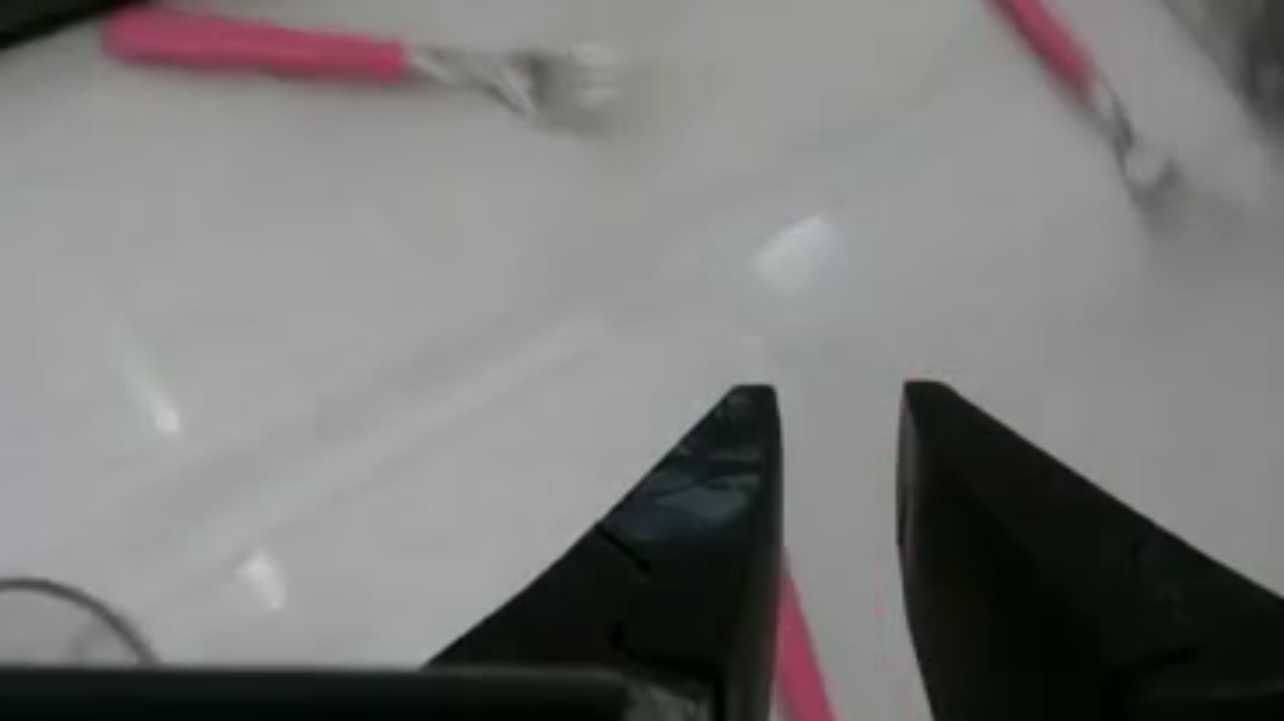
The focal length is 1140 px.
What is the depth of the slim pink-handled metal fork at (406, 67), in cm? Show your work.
Real size ~ 17.3 cm
Edges: (102, 37), (611, 88)
Apparent size = sqrt((611 - 102)**2 + (88 - 37)**2) = 512 px
Distance = focal length * real size / apparent size = 1140 * 17.3 / 512 = 38.5 cm
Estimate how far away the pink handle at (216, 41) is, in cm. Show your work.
Real size ~ 9.6 cm
Edges: (107, 27), (409, 67)
Apparent size = sqrt((409 - 107)**2 + (67 - 27)**2) = 305 px
Distance = focal length * real size / apparent size = 1140 * 9.6 / 305 = 35.9 cm
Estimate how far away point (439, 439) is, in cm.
37.1
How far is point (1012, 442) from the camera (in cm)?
9.0
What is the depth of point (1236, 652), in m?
0.058
